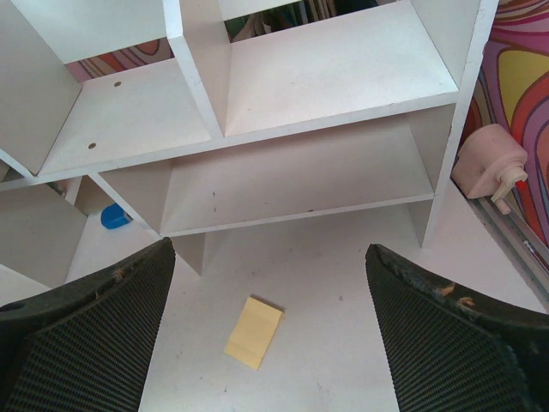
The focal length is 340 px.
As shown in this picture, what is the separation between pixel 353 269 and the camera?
1.479 ft

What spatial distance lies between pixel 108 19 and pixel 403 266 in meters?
0.36

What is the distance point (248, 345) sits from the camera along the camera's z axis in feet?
1.39

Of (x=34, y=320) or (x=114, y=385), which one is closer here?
(x=34, y=320)

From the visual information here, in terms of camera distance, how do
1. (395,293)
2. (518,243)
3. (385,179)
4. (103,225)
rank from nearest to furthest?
1. (395,293)
2. (385,179)
3. (518,243)
4. (103,225)

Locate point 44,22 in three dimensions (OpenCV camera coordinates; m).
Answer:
(-0.225, -0.183, 0.330)

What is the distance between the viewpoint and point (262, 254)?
496 millimetres

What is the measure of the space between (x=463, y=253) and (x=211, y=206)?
32.1 centimetres

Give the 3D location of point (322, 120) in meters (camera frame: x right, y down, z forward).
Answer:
(0.039, -0.070, 0.267)

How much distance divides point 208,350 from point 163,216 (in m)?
0.18

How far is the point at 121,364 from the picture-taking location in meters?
0.10

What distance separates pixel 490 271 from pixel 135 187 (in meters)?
0.42

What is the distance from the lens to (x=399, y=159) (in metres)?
0.38

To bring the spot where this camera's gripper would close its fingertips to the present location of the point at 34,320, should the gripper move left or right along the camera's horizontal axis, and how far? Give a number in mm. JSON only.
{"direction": "left", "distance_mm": 43}

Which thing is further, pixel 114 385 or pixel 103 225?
pixel 103 225

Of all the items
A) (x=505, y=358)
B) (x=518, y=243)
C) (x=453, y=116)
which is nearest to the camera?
(x=505, y=358)

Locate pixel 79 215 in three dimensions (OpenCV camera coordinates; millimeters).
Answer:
(-352, 11, 611)

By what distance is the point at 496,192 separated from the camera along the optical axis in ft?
1.48

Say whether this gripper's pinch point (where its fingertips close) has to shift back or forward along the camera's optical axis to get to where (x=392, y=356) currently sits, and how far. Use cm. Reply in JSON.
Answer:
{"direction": "back", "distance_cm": 3.2}

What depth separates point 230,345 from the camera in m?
0.43

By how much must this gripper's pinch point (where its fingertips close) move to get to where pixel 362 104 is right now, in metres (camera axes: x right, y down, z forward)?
(0.070, -0.099, 0.112)

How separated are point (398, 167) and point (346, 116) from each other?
0.14m

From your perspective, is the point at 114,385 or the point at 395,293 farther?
the point at 395,293

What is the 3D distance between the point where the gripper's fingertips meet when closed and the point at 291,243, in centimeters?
34.9

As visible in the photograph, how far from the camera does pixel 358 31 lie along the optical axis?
0.32 metres

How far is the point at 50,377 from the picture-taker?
0.07 meters

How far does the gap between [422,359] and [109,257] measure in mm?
567
